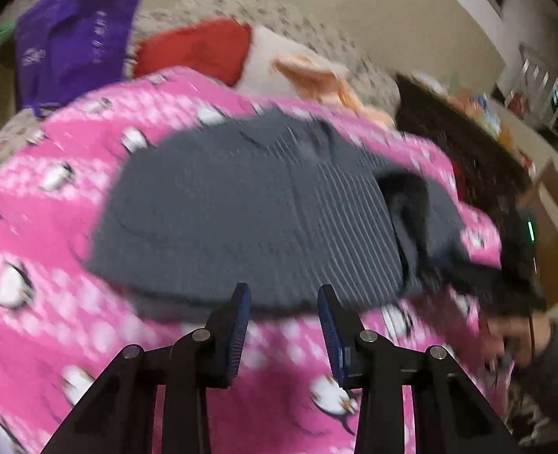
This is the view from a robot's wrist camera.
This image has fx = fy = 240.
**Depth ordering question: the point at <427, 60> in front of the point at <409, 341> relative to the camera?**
No

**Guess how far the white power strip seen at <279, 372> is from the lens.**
No white power strip in view, so I can't say.

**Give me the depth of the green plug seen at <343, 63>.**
I don't see a green plug.

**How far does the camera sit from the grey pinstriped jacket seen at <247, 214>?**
About 19 cm from the camera.

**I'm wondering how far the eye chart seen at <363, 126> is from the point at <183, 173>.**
I can't find the eye chart in this picture.

